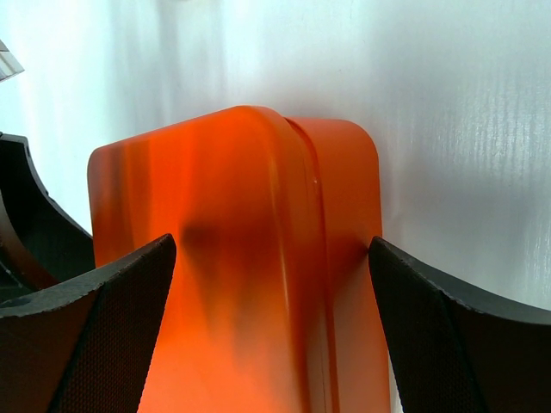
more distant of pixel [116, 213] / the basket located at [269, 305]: Not in this picture.
greater camera distance (pixel [94, 95], pixel [384, 280]): Pixel [94, 95].
